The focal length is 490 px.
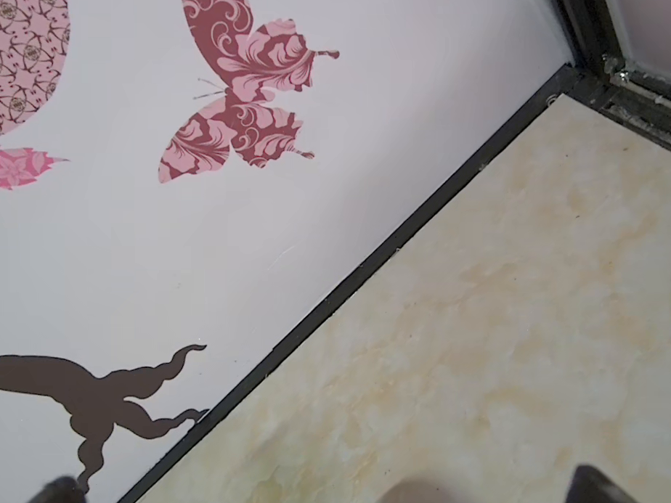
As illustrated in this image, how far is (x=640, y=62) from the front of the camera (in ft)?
1.440

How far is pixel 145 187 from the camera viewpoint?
431 mm

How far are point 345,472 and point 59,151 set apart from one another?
342 mm

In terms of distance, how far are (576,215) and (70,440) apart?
0.568 metres

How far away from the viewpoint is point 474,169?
1.620 ft

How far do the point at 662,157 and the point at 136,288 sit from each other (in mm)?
470

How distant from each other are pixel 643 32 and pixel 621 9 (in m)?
0.026

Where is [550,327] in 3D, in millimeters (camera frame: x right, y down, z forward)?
(158, 51, 369)

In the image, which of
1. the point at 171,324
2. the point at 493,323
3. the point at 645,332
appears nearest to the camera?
the point at 645,332

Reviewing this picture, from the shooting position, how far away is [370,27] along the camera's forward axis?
41.9cm

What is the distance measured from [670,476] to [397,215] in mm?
307

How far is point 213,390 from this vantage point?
577 mm

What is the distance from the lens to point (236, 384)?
0.579m

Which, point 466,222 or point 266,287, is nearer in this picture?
point 466,222

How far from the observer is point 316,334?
0.511 metres

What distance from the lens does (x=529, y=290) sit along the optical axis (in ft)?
1.283

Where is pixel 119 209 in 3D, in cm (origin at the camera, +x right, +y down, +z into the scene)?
(-19.5, -3.7, 43.4)

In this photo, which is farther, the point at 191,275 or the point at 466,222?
the point at 191,275

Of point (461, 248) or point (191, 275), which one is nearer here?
point (461, 248)

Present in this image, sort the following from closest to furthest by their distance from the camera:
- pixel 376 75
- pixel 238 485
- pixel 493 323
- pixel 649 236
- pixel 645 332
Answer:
pixel 645 332
pixel 649 236
pixel 493 323
pixel 376 75
pixel 238 485

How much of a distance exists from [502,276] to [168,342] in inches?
13.75

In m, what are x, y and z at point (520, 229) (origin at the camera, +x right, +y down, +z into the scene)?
(0.156, -0.019, 0.419)

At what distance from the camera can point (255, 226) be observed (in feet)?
1.605
